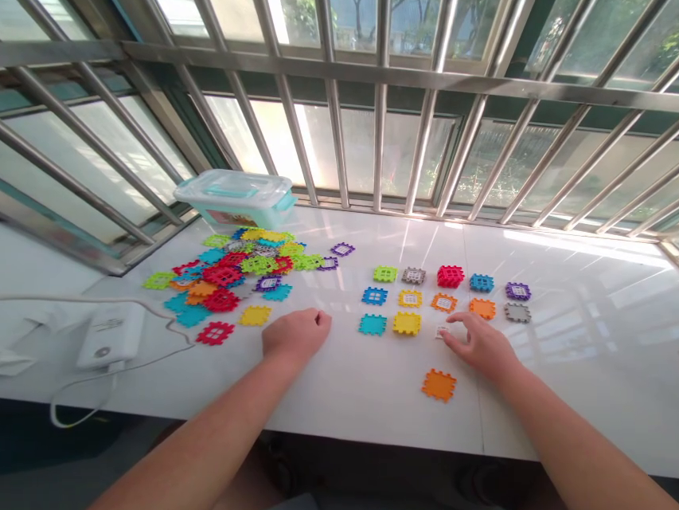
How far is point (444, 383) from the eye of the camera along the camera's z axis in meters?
0.391

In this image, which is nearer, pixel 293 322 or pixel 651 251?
pixel 293 322

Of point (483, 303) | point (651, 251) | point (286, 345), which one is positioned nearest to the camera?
point (286, 345)

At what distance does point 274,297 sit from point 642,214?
109.5cm

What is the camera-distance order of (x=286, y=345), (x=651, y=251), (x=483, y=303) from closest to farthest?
(x=286, y=345) → (x=483, y=303) → (x=651, y=251)

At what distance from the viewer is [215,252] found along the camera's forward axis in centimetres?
68.6

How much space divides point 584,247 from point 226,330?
1.043 metres

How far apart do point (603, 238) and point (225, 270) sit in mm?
1098

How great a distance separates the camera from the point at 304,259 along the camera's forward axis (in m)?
0.643

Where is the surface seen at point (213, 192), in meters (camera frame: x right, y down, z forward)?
(-0.298, -0.204, 0.707)

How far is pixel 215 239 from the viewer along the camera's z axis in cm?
74.7

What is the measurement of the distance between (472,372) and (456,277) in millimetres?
243

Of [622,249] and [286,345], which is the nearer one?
[286,345]

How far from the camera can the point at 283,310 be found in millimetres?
552

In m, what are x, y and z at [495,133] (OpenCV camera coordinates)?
(0.365, -0.378, 0.515)

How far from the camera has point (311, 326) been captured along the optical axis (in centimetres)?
47.5

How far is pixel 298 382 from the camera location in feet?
1.407

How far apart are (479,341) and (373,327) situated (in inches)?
7.97

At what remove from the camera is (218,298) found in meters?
0.578

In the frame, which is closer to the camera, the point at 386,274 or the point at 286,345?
the point at 286,345

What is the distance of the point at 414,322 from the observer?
0.460m

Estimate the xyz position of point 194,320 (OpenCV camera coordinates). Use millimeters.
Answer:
(-274, 173, 566)

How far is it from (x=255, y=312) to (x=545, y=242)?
0.856 metres
